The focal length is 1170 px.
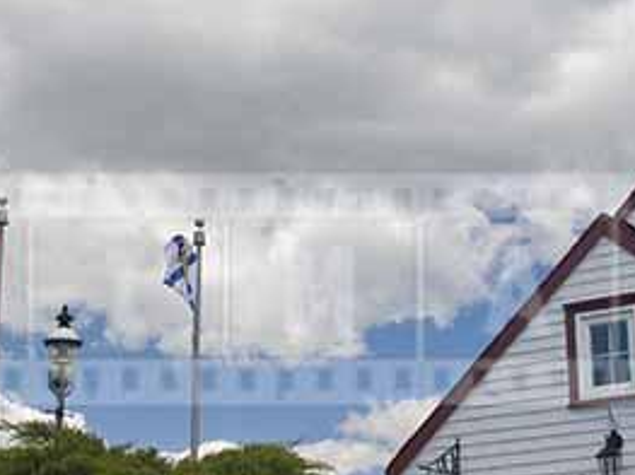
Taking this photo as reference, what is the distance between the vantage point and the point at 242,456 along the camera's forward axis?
44.5ft

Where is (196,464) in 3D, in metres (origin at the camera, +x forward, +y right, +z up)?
(13.40, -1.36, -2.59)

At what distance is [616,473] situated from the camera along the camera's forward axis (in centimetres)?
1300

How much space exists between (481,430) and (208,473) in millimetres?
3458

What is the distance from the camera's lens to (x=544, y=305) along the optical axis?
1417 centimetres

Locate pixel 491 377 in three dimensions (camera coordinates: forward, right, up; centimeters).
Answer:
(1437, 217, -175)

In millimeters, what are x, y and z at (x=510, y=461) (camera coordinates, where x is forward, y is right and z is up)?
(13934, 2344, -2728)

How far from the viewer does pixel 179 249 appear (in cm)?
2312

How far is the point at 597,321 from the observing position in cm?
1386

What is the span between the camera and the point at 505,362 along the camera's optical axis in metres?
14.3

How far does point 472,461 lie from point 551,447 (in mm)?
1062

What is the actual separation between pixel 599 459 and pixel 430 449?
7.67ft

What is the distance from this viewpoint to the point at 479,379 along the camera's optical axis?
1445 centimetres

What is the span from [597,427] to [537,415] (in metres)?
0.80

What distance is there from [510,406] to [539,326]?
3.42ft

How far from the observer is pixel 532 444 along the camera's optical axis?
45.5 ft

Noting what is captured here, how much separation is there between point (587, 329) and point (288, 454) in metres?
3.89

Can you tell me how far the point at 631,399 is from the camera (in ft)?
43.5
